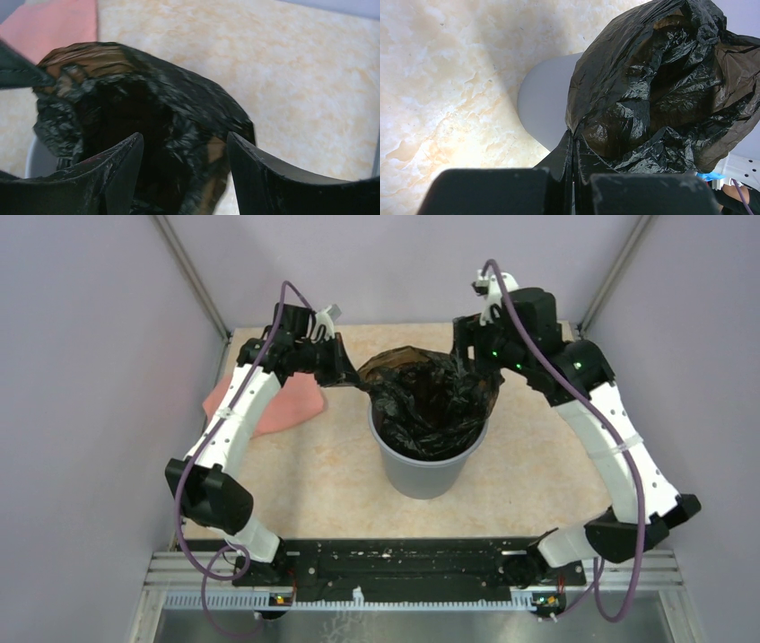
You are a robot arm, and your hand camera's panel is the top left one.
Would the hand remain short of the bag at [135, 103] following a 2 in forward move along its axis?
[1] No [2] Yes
[2] Yes
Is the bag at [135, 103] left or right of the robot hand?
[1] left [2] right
[1] left
